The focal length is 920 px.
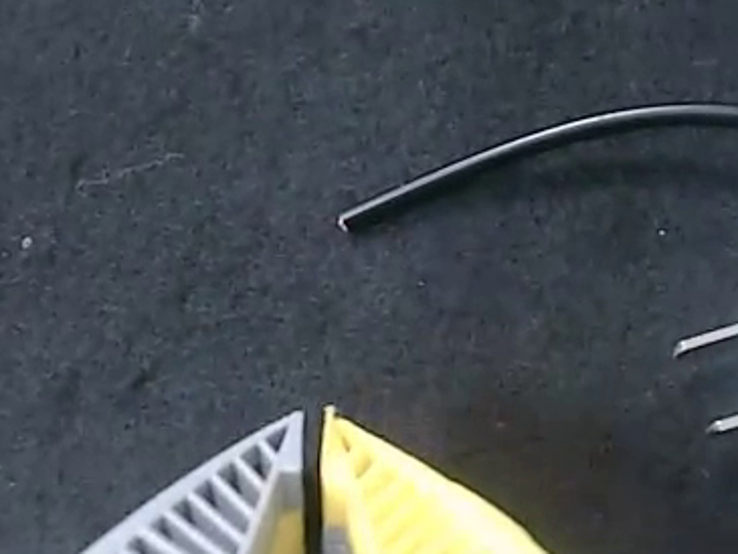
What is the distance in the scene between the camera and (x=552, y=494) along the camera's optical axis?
0.142m

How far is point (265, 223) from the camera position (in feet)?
0.533

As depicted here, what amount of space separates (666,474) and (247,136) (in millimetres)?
91

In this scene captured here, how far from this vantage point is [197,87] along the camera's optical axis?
172 mm

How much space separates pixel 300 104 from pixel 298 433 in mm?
71

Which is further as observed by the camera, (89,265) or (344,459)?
(89,265)

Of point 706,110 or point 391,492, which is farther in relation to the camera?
point 706,110

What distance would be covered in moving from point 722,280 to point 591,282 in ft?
0.065

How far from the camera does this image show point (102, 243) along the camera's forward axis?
168 millimetres

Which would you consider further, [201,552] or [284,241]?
[284,241]

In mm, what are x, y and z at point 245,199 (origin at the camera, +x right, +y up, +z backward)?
(-22, 14, -164)

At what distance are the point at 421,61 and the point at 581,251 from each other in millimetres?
44

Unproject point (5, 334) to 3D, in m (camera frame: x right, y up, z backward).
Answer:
(-0.067, -0.011, -0.168)

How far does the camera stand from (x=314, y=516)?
119mm

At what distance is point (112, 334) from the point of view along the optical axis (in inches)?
6.44

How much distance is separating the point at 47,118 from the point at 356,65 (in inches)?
2.40

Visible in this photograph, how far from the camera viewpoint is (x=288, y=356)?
0.156 m

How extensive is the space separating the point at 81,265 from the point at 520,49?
87mm

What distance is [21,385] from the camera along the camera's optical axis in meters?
0.165

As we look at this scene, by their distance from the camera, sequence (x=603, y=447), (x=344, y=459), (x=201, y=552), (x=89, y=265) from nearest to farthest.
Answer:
(x=201, y=552) < (x=344, y=459) < (x=603, y=447) < (x=89, y=265)

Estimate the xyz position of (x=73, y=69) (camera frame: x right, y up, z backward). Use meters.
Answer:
(-0.057, 0.040, -0.178)

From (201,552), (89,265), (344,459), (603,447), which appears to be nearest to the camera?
(201,552)

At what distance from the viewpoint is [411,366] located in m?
0.151
